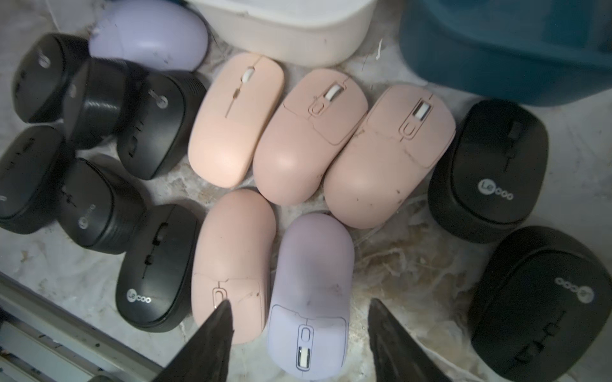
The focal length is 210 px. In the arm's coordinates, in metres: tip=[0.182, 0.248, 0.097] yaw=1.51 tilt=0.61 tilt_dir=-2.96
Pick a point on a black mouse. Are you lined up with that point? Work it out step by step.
Black mouse: pixel (487, 178)
Where the gripper would land if it went straight down: (314, 282)
Offset right in the image ≈ 0.112 m
Offset up in the image ≈ 0.064 m
Image right, in the arm's axes = (cos(yaw), sin(yaw)) = (cos(1.51), sin(1.51)) = (0.061, 0.998)
Image up, in the arm's axes = (-sin(yaw), cos(yaw)) = (-0.998, 0.061)
Move = offset right × image right + offset up × image up = 0.112 × (0.061, 0.998) + 0.064 × (-0.998, 0.061) = (-0.057, 0.116) m
Target = tip + move = (0.182, 0.248) + (-0.057, 0.116) = (0.125, 0.364) m
Distance to move = √((-0.057)² + 0.116²) = 0.129 m
Lined up (within 0.02 m)? 0.129 ≥ 0.02, so no
